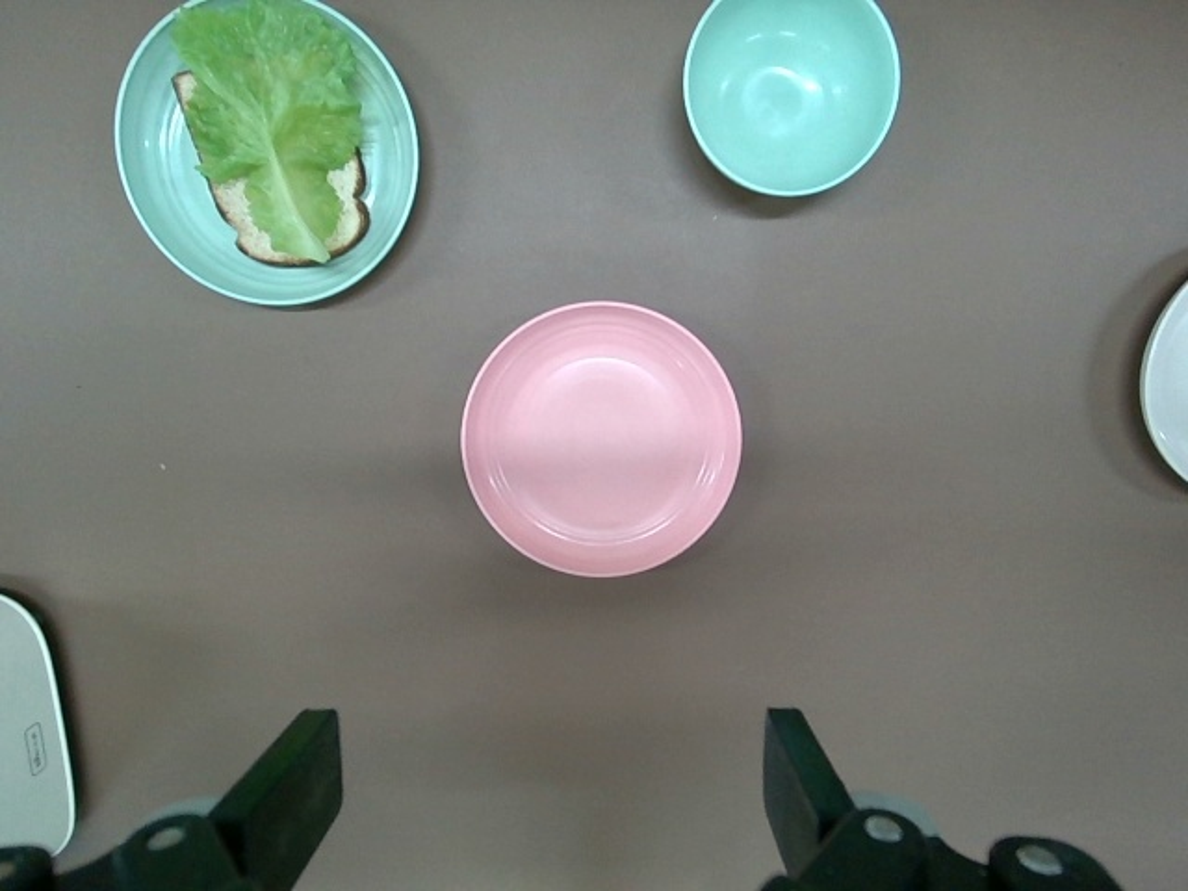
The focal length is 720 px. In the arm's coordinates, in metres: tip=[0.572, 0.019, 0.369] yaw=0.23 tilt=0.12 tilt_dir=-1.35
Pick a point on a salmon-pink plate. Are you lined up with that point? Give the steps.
Salmon-pink plate: at (602, 437)
Where the gripper would land: (586, 434)
Error right in the image ~ 0.012 m
Error up in the image ~ -0.003 m
Image right, in the arm's axes = (cos(yaw), sin(yaw)) = (cos(0.23), sin(0.23)) = (0.974, 0.228)
Image up, in the arm's axes = (-sin(yaw), cos(yaw)) = (-0.228, 0.974)
Move = error right * image right + error up * image up = 0.012 * (0.974, 0.228) + (-0.003) * (-0.228, 0.974) = (0.012, 0.000) m
Goal = tip + move = (0.572, 0.019) + (0.012, 0.000) = (0.584, 0.019) m
Length of the move = sqrt(0.012**2 + 0.000**2) = 0.012 m
Lined up (within 0.02 m)? 0.012 < 0.02, so yes
